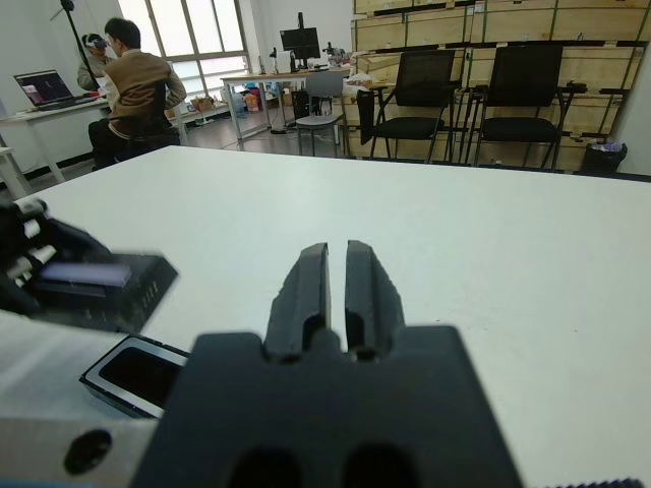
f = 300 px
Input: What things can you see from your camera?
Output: I can see my gripper, a white table, a silver-and-black rectangular object, chairs, desks, a laptop, a monitor, wooden crates and people.
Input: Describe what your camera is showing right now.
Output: My gripper is held over a mostly empty white table, with a dark device and a silver-framed object on the left, and a bright room with seating and workstations behind.
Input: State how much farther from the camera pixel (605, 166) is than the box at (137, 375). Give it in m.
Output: 1.76
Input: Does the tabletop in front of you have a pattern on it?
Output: No, the tabletop is plain white with no obvious pattern.
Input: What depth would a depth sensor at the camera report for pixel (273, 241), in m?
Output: 0.40
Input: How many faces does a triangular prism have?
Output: Five faces.
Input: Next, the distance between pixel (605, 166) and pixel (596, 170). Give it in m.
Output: 0.06
